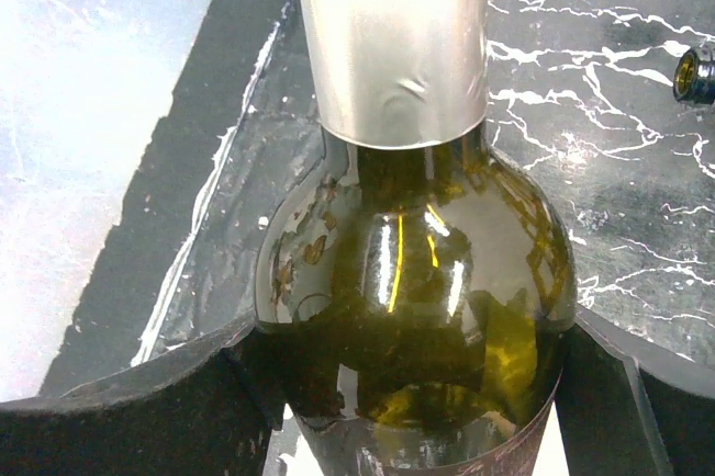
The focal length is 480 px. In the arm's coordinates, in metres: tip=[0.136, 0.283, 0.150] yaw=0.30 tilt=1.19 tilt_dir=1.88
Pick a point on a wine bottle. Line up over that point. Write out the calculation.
Wine bottle: pixel (413, 293)
Going straight down, the gripper lands at: (423, 301)
Error right in the picture ≈ 0.000 m
Error up in the picture ≈ -0.011 m
Picture right, in the arm's axes = (cos(yaw), sin(yaw)) = (cos(0.30), sin(0.30)) = (0.955, 0.296)
Picture up, in the arm's axes = (-sin(yaw), cos(yaw)) = (-0.296, 0.955)
Move = error right * picture right + error up * picture up = 0.000 * (0.955, 0.296) + (-0.011) * (-0.296, 0.955) = (0.003, -0.011) m
Goal = tip + move = (0.136, 0.283) + (0.003, -0.011) = (0.139, 0.272) m
Length of the move = sqrt(0.003^2 + (-0.011)^2) = 0.011 m
Lined up to begin with (within 0.02 m)? 0.011 < 0.02, so yes
